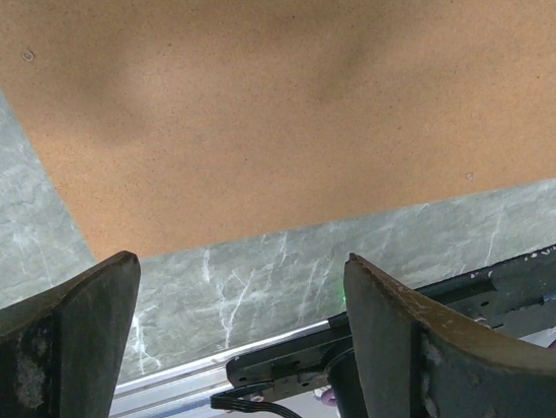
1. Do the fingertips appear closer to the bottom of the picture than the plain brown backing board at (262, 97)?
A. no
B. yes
B. yes
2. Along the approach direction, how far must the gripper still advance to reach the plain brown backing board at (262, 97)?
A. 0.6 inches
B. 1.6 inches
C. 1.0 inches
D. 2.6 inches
D. 2.6 inches
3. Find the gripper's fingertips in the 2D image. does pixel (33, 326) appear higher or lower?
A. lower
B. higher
A. lower
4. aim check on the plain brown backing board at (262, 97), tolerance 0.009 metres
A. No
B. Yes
A. No
